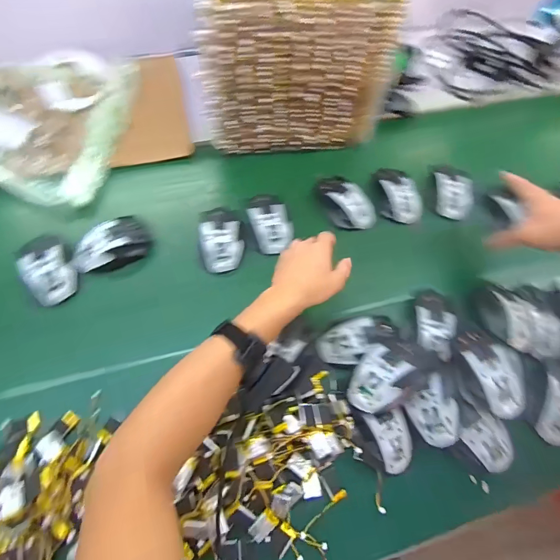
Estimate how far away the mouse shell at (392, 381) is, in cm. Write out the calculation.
Edges: (414, 343), (357, 410)
True size ≈ 11.0 cm
Size in pixels = sqrt((414 - 357)^2 + (410 - 343)^2) = 88 px
Focal length ≈ 370 px
Distance = focal length * true size / size in pixels = 370 * 11.0 / 88 = 46.2 cm
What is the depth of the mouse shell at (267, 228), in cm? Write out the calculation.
Edges: (257, 195), (279, 254)
True size ≈ 10.4 cm
Size in pixels = sqrt((279 - 257)^2 + (254 - 195)^2) = 63 px
Distance = focal length * true size / size in pixels = 370 * 10.4 / 63 = 61.1 cm
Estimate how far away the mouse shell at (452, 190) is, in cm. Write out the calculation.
Edges: (451, 167), (451, 220)
True size ≈ 9.7 cm
Size in pixels = 220 - 167 = 53 px
Distance = focal length * true size / size in pixels = 370 * 9.7 / 53 = 67.7 cm
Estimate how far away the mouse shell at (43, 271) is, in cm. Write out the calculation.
Edges: (47, 235), (47, 307)
True size ≈ 10.9 cm
Size in pixels = 307 - 235 = 72 px
Distance = focal length * true size / size in pixels = 370 * 10.9 / 72 = 56.0 cm
